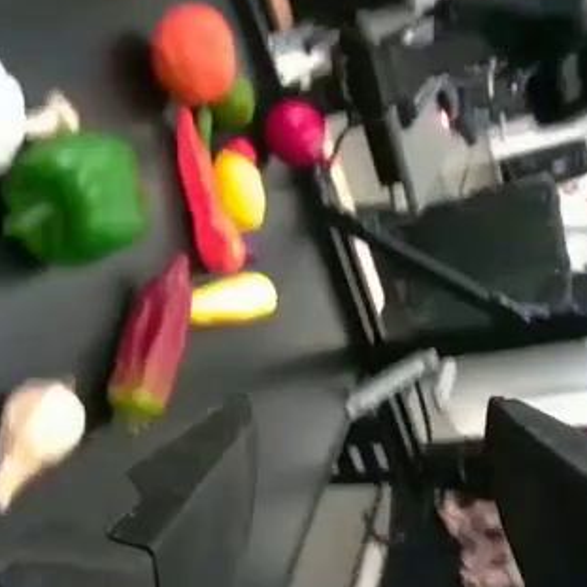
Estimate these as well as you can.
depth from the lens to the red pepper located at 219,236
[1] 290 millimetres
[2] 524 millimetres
2
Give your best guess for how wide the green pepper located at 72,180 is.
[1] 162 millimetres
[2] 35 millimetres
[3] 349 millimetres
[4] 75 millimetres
4
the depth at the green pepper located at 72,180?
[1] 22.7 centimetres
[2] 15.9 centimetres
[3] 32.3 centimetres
3
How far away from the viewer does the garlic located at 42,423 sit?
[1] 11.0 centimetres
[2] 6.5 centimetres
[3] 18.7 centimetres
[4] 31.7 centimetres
4
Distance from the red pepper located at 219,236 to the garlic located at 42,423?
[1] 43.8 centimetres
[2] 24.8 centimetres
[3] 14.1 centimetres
2
